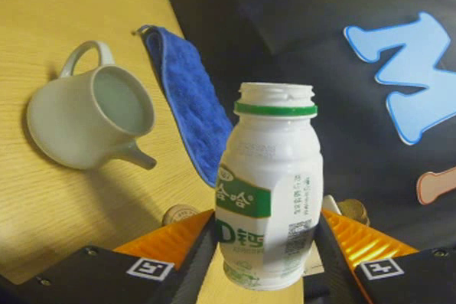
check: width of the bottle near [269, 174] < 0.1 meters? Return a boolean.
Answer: True
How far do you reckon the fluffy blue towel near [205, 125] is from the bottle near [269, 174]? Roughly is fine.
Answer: 34 centimeters.
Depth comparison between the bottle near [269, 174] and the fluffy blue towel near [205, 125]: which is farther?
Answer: The fluffy blue towel.
